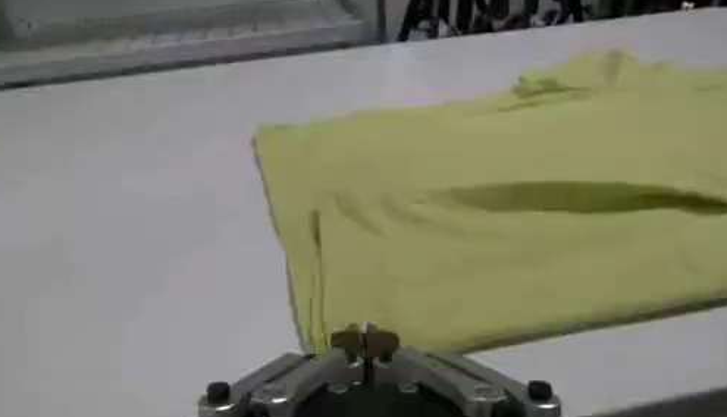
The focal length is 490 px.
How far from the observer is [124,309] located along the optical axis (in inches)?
10.27

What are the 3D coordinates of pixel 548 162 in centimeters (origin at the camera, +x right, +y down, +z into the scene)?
(13.7, -3.4, 37.1)

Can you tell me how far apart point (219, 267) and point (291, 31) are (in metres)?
0.91

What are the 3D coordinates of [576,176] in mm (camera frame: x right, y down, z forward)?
(146, -22, 344)

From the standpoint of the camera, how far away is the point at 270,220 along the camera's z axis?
1.089ft

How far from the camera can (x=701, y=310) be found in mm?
250

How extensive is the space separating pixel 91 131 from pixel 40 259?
0.22m

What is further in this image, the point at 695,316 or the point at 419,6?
the point at 419,6

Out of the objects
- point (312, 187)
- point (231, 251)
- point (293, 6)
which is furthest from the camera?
point (293, 6)

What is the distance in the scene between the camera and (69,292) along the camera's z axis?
273 millimetres

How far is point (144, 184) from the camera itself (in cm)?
38.3

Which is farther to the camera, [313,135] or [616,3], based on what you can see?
[616,3]

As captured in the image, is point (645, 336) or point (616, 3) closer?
point (645, 336)

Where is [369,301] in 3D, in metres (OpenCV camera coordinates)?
(0.003, 0.050, 0.260)

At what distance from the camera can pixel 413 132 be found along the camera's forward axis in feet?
1.43

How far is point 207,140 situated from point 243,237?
17.1cm

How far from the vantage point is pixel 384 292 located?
10.49 inches

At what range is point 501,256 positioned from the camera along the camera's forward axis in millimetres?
291

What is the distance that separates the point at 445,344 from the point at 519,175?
0.539 ft

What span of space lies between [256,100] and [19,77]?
2.616 ft

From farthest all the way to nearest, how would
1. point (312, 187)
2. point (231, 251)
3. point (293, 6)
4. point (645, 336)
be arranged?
point (293, 6) > point (312, 187) > point (231, 251) > point (645, 336)

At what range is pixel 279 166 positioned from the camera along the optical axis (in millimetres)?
390

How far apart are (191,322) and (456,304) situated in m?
0.14
